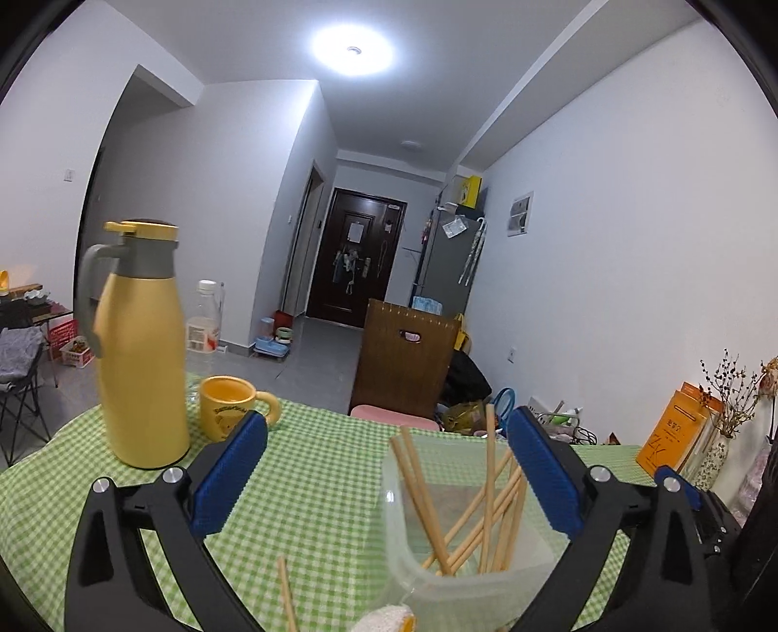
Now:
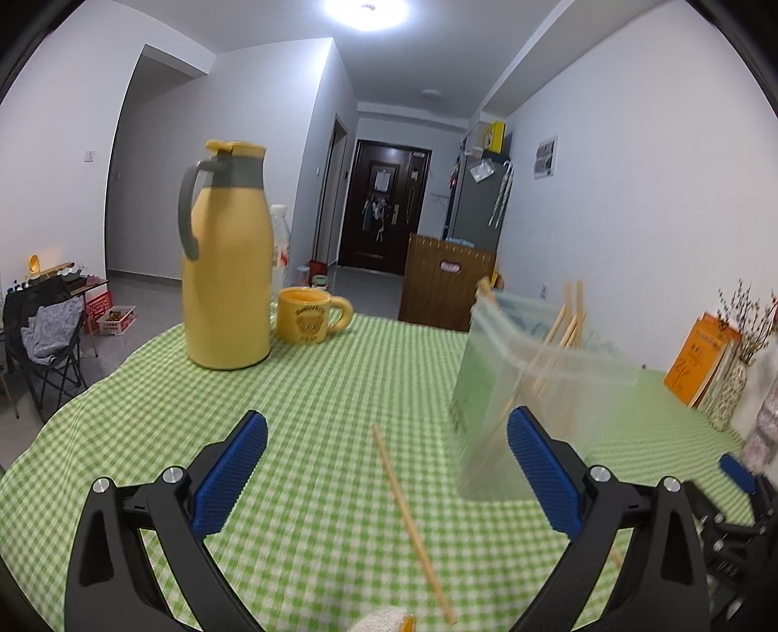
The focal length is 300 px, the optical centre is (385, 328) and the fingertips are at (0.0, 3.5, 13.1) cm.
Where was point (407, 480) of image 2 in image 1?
[308, 622]
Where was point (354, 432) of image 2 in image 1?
[258, 563]
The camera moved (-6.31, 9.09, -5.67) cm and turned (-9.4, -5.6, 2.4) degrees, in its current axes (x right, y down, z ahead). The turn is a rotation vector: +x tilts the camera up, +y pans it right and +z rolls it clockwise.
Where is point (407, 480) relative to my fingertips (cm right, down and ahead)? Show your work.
Same point in image 1: (308, 622)
Lens distortion: too large to triangulate
Depth: about 26.9 cm
Right of the camera: about 2.1 cm
Down from the camera: about 15.0 cm
Offset = (right, down, depth) - fingertips = (2.1, 15.0, 26.9) - (0.0, 3.5, 13.1) = (2.1, 11.5, 13.8) cm
Between the fingers? no
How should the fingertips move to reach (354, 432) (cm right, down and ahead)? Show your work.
Same point in image 1: (258, 563)
Lens distortion: too large to triangulate
Depth: about 32.3 cm
Right of the camera: about -3.6 cm
Down from the camera: about 11.8 cm
Offset = (right, down, depth) - fingertips = (-3.6, 11.8, 32.3) - (0.0, 3.5, 13.1) = (-3.6, 8.3, 19.2) cm
Between the fingers? no
